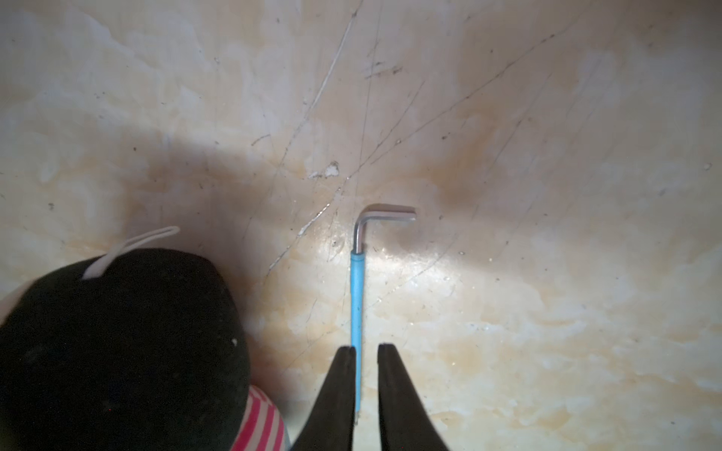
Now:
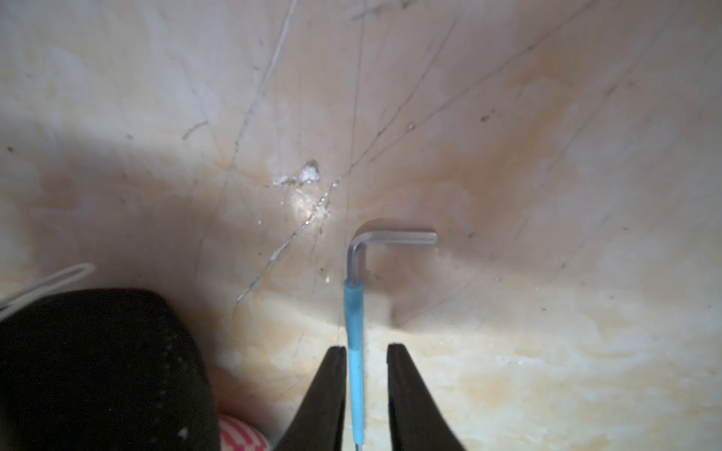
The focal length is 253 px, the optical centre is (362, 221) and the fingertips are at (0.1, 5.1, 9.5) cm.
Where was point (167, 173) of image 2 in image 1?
[236, 168]
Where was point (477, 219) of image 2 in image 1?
[444, 205]
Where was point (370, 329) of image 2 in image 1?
[368, 295]
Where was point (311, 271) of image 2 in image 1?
[327, 244]
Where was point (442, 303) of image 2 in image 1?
[422, 273]
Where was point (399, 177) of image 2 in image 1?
[391, 174]
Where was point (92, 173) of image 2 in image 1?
[185, 166]
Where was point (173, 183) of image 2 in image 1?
[239, 175]
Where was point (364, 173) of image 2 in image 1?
[368, 171]
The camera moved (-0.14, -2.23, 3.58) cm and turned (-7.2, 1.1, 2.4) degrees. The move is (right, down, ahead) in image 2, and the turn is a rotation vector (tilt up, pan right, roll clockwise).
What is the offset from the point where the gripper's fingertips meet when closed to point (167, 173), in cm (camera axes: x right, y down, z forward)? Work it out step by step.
In image 1: (236, 168)
Lens distortion: small
With the camera's turn undone = (236, 168) rotated by (7.2, -1.1, -2.4) degrees = (223, 139)
Parallax in x = 223 - 167 = 56 px
Pixels from centre = 223 - 362 = -139 px
Depth = (focal length * move right - pixels from centre * move ahead) / parallax = (253 * (-0.14) - (-139) * 3.58) / 56 = (-35.42 - (-497.62)) / 56 = 462.2 / 56 = 8.3 cm
Right of the camera = (x - centre x) * depth / focal length = (167 - 362) * 8.3 / 253 = -6.4 cm
Down from the camera = (y - centre y) * depth / focal length = (173 - 221) * 8.3 / 253 = -1.6 cm
From the fingertips = (right, down, depth) - fingertips = (-6.4, -1.6, 8.3) - (0.1, 5.1, 9.5) = (-6.5, -6.7, -1.2) cm
Would the fingertips close on that exact spot? no
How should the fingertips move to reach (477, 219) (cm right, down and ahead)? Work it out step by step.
In image 1: (444, 205)
Lens distortion: small
With the camera's turn undone = (444, 205) rotated by (7.2, -1.1, -2.4) degrees = (439, 169)
Parallax in y = 169 - 219 = -50 px
Pixels from centre = 169 - 221 = -52 px
Depth = (focal length * move down - pixels from centre * move ahead) / parallax = (253 * (-2.23) - (-52) * 3.58) / (-50) = (-564.19 - (-186.16)) / (-50) = -378.03 / (-50) = 7.6 cm
Right of the camera = (x - centre x) * depth / focal length = (477 - 362) * 7.6 / 253 = 3.5 cm
Down from the camera = (y - centre y) * depth / focal length = (219 - 221) * 7.6 / 253 = -0.1 cm
From the fingertips = (right, down, depth) - fingertips = (3.5, -0.1, 7.6) - (0.1, 5.1, 9.5) = (3.4, -5.2, -1.9) cm
Would the fingertips close on that exact spot? no
